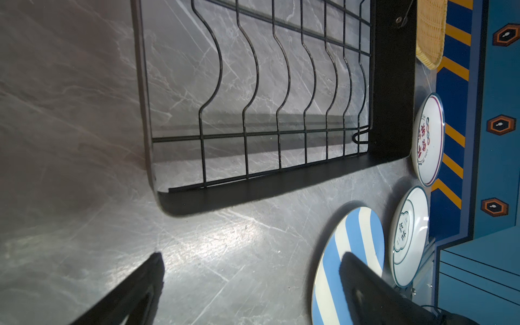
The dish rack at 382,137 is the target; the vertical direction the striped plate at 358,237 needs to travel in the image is up.
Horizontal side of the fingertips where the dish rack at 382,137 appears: right
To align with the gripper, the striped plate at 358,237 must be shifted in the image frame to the left.
